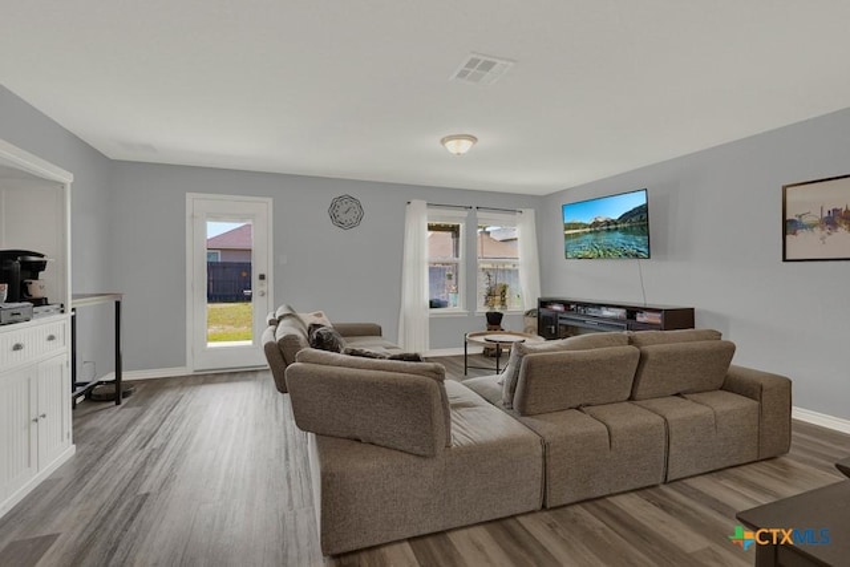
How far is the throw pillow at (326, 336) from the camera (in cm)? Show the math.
Edges: (308, 340), (342, 340)
Physical size ≈ 23.8 cm
Size in pixels = 342 - 308 = 34 px
Focal length ≈ 410 px
Depth = focal length × physical size / size in pixels = 410 × 23.8 / 34 = 287.0 cm
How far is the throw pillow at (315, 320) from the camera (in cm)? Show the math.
Edges: (297, 313), (332, 326)
Physical size ≈ 39.0 cm
Size in pixels = √((332 - 297)² + (326 - 313)²) = 37 px
Depth = focal length × physical size / size in pixels = 410 × 39.0 / 37 = 432.2 cm
